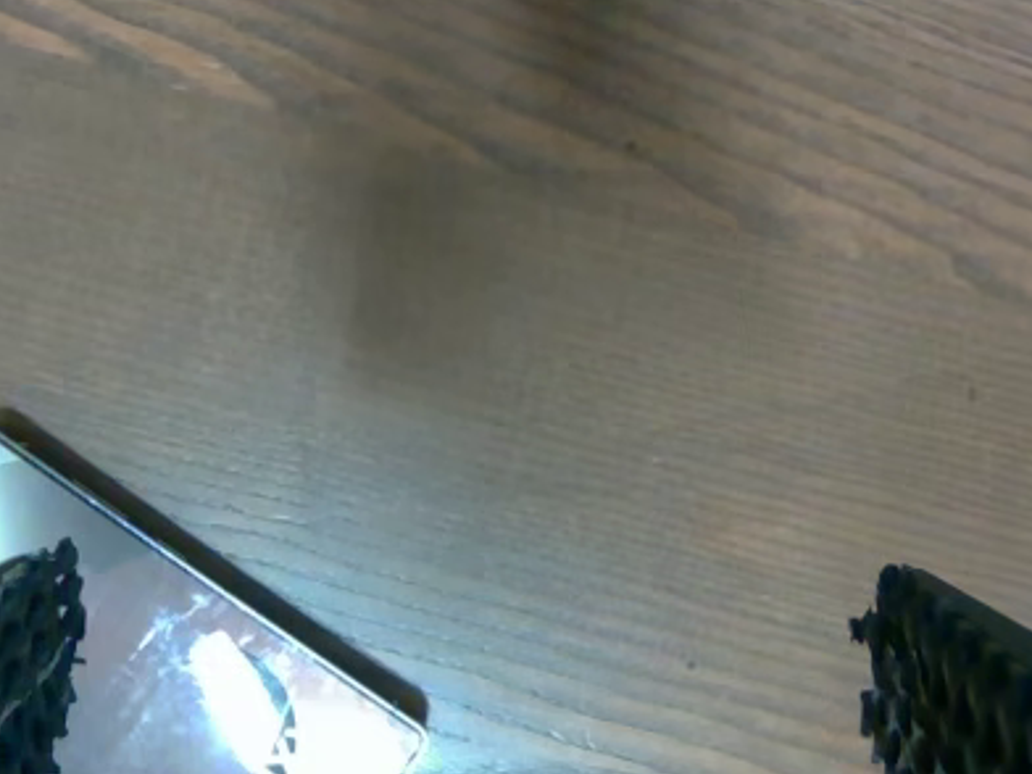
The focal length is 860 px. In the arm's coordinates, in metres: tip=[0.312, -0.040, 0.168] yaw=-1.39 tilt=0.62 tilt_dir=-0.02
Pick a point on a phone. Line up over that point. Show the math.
Phone: pixel (217, 704)
Going straight down, the gripper lands at: (409, 500)
Error right in the image ≈ -0.054 m
Error up in the image ≈ -0.058 m
Image right, in the arm's axes = (cos(yaw), sin(yaw)) = (cos(-1.39), sin(-1.39)) = (0.180, -0.984)
Image up, in the arm's axes = (-sin(yaw), cos(yaw)) = (0.984, 0.180)
Move = error right * image right + error up * image up = -0.054 * (0.180, -0.984) + (-0.058) * (0.984, 0.180) = (-0.067, 0.043) m
New position = tip + move = (0.312, -0.040) + (-0.067, 0.043) = (0.245, 0.003) m
Distance to move = sqrt((-0.067)^2 + 0.043^2) = 0.080 m
Lined up already (within 0.02 m)? 0.080 >= 0.02, so no
